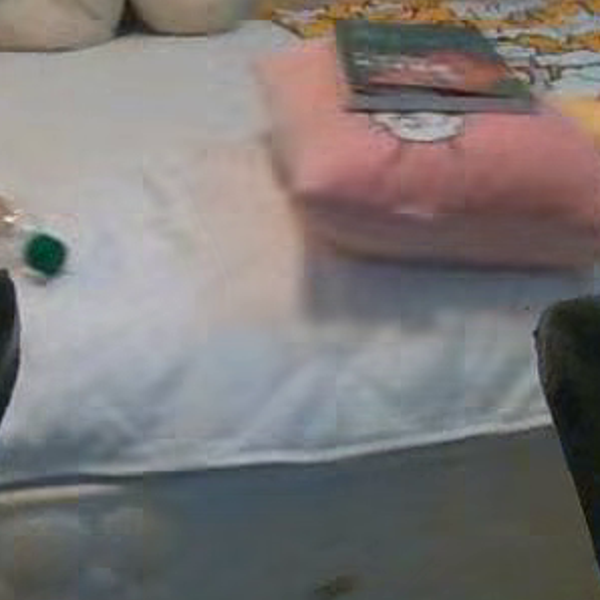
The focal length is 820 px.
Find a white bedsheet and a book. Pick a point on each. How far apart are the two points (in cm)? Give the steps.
White bedsheet: at (170, 284), depth ~ 65.2 cm
Book: at (427, 59), depth ~ 69.3 cm
Offset in the image plane ~ 28.6 cm
Depth offset = 69.3 - 65.2 = 4.1 cm
Distance = sqrt(offset in the image plane**2 + depth offset**2) = sqrt(28.6**2 + 4.1**2) = 28.9 cm
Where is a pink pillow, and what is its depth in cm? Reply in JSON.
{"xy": [450, 156], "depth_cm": 58.1}
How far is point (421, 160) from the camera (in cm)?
57.9
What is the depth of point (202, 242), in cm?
71.2
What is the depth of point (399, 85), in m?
0.632
